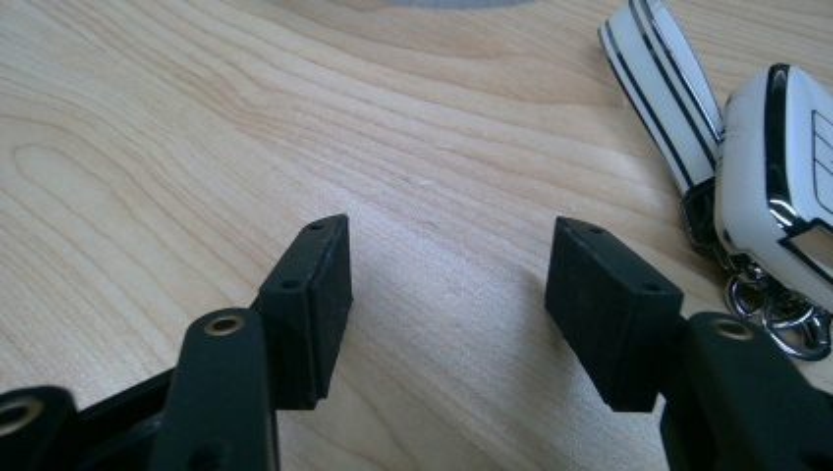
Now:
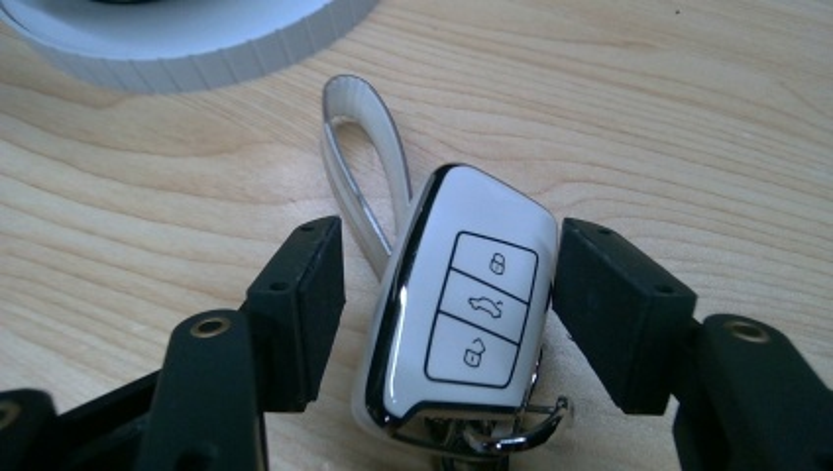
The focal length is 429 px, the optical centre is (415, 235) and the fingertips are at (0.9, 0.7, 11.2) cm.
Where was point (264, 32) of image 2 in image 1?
out of view
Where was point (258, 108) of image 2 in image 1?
[510, 28]
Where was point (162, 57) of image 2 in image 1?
out of view
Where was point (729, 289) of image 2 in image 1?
out of view
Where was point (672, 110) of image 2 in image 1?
out of view
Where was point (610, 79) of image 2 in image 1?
out of view
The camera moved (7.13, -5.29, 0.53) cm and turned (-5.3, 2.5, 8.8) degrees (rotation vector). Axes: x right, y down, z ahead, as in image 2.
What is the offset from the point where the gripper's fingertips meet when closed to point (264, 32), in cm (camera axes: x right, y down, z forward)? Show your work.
Same point in image 1: out of view, so can't triangulate
Depth ≈ 14.7 cm
Right of the camera = (x - centre x) × depth / focal length = (264 - 415) × 14.7 / 429 = -5.2 cm
Down from the camera = (y - centre y) × depth / focal length = (32 - 235) × 14.7 / 429 = -7.0 cm
Offset = (right, down, depth) - fingertips = (-5.2, -7.0, 14.7) - (0.9, 0.7, 11.2) = (-6.1, -7.7, 3.5) cm
Between the fingers? no
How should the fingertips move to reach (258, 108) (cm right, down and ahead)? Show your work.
Same point in image 1: (510, 28)
Lens distortion: small
Without the rotation = (510, 28) rotated by (5.3, -2.5, -8.8) degrees = (458, -33)
Parallax in x = 458 - 258 = 200 px
Pixels from centre = 458 - 415 = 43 px
Depth = (focal length × move right - pixels from centre × move ahead) / parallax = (429 × 7.13 - 43 × 0.53) / 200 = (3058.77 - 22.79) / 200 = 3035.98 / 200 = 15.2 cm
Right of the camera = (x - centre x) × depth / focal length = (258 - 415) × 15.2 / 429 = -5.6 cm
Down from the camera = (y - centre y) × depth / focal length = (108 - 235) × 15.2 / 429 = -4.5 cm
Offset = (right, down, depth) - fingertips = (-5.6, -4.5, 15.2) - (0.9, 0.7, 11.2) = (-6.5, -5.2, 4.0) cm
Between the fingers? no
